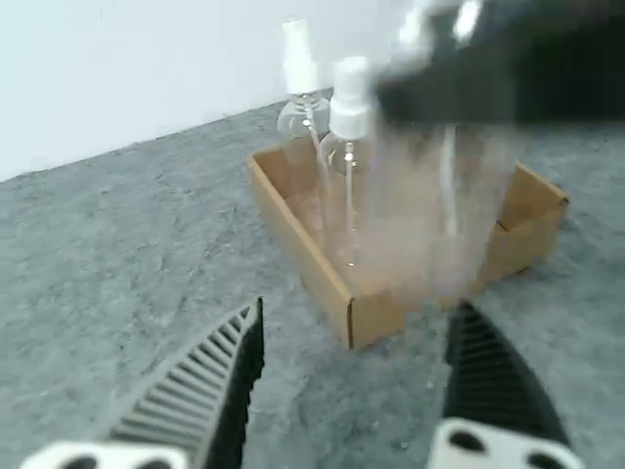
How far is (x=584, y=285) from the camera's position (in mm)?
250

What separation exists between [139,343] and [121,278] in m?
0.06

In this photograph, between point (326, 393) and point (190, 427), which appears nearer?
point (190, 427)

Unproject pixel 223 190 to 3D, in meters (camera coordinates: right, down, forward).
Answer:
(-0.072, -0.039, 0.360)

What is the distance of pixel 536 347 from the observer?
0.23m

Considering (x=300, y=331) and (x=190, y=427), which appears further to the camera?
(x=300, y=331)

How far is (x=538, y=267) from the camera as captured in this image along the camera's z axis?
0.26 meters

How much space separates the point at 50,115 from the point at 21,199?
3.41 inches

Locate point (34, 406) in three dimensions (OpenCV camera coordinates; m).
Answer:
(-0.156, 0.096, 0.249)

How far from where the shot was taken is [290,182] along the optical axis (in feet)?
1.08

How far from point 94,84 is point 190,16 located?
10.9 centimetres

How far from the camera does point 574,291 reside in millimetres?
249

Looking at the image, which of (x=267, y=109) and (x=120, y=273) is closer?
(x=120, y=273)

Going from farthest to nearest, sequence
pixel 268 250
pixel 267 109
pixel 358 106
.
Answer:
pixel 267 109 > pixel 268 250 > pixel 358 106

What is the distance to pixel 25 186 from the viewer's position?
1.297 feet

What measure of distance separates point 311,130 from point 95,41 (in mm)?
248

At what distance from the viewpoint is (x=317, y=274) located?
0.24 m

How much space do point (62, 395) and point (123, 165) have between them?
0.705 feet

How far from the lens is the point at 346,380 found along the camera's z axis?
240mm

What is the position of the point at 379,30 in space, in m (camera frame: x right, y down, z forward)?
(0.072, -0.219, 0.470)

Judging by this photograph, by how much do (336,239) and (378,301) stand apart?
78 millimetres

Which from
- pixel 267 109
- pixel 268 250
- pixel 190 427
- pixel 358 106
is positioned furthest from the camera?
pixel 267 109

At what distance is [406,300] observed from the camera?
235mm
